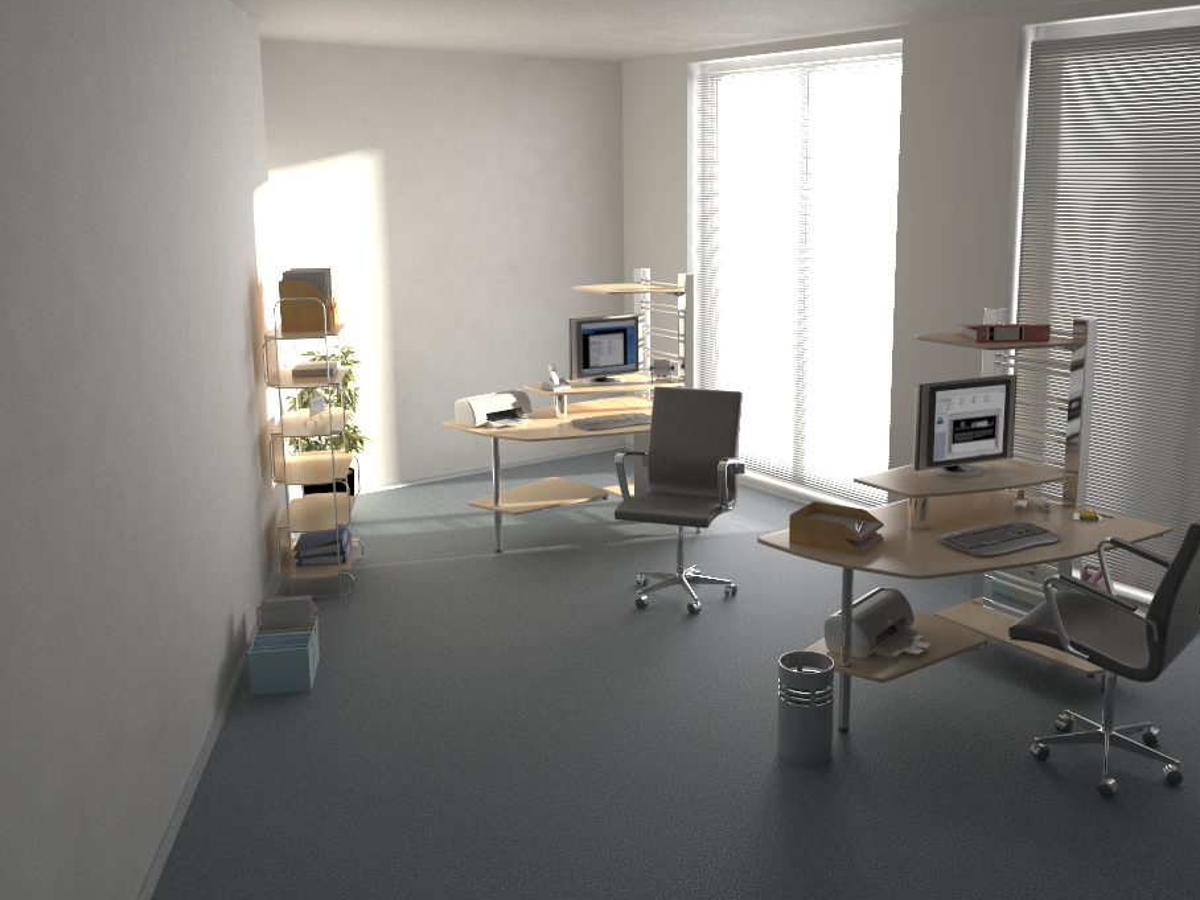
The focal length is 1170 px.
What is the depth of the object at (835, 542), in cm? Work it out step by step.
Endpoints: (789, 539), (881, 541)
Real span ≈ 36.8 cm
Span in the image = sqrt((881 - 789)^2 + (541 - 539)^2) = 92 px
Depth = focal length * real span / span in the image = 1170 * 36.8 / 92 = 468.0 cm
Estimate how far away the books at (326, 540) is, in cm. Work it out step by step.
Endpoints: (296, 542), (351, 542)
Real span ≈ 30.2 cm
Span in the image = 351 - 296 = 55 px
Depth = focal length * real span / span in the image = 1170 * 30.2 / 55 = 642.4 cm
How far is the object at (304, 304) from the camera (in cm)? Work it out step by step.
Endpoints: (279, 308), (333, 308)
Real span ≈ 27.7 cm
Span in the image = 333 - 279 = 54 px
Depth = focal length * real span / span in the image = 1170 * 27.7 / 54 = 600.2 cm
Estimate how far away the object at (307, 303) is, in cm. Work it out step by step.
Endpoints: (279, 307), (334, 307)
Real span ≈ 28.9 cm
Span in the image = 334 - 279 = 55 px
Depth = focal length * real span / span in the image = 1170 * 28.9 / 55 = 614.8 cm
